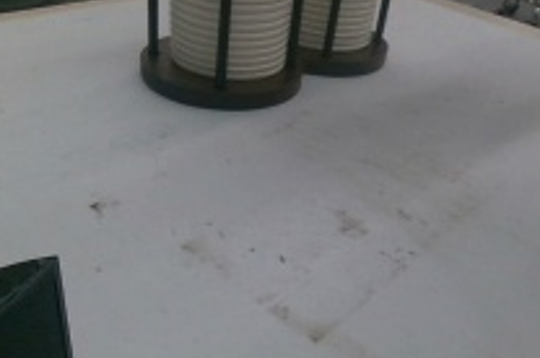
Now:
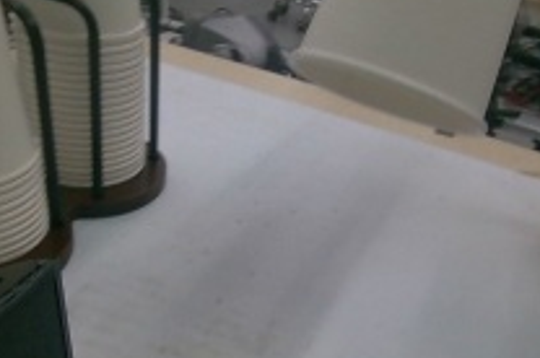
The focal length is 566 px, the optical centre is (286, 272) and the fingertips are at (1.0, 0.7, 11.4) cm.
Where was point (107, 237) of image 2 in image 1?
[328, 89]
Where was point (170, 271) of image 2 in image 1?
[379, 117]
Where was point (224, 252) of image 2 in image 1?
[430, 115]
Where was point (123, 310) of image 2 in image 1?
[336, 131]
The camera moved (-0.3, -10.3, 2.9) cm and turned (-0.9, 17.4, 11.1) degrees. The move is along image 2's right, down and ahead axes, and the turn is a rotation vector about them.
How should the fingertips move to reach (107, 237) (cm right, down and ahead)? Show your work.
Match in image 1: (328, 89)
Lens distortion: small
Corrected for the turn = (328, 89) rotated by (0.9, -17.4, -11.1) degrees = (115, 85)
Shift in y = 85 - 237 = -152 px
Pixels from centre = 85 - 272 = -187 px
Depth = (focal length * move down - pixels from centre * move ahead) / shift = (566 * (-10.3) - (-187) * 2.9) / (-152) = (-5829.8 - (-542.3)) / (-152) = -5287.5 / (-152) = 34.8 cm
Right of the camera = (x - centre x) * depth / focal length = (107 - 286) * 34.8 / 566 = -11.0 cm
Down from the camera = (y - centre y) * depth / focal length = (237 - 272) * 34.8 / 566 = -2.2 cm
From the fingertips = (right, down, depth) - fingertips = (-11.0, -2.2, 34.8) - (1.0, 0.7, 11.4) = (-12.0, -2.9, 23.4) cm
Is that point where the fingertips would close? no
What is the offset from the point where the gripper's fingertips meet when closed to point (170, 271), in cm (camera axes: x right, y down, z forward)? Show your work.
Match in image 1: (379, 117)
Lens distortion: small
Corrected for the turn = (379, 117) rotated by (0.9, -17.4, -11.1) degrees = (174, 108)
Shift in y = 108 - 271 = -163 px
Pixels from centre = 108 - 272 = -164 px
Depth = (focal length * move down - pixels from centre * move ahead) / shift = (566 * (-10.3) - (-164) * 2.9) / (-163) = (-5829.8 - (-475.6)) / (-163) = -5354.2 / (-163) = 32.8 cm
Right of the camera = (x - centre x) * depth / focal length = (170 - 286) * 32.8 / 566 = -6.7 cm
Down from the camera = (y - centre y) * depth / focal length = (271 - 272) * 32.8 / 566 = -0.1 cm
From the fingertips = (right, down, depth) - fingertips = (-6.7, -0.1, 32.8) - (1.0, 0.7, 11.4) = (-7.7, -0.8, 21.4) cm
Is that point where the fingertips would close? no
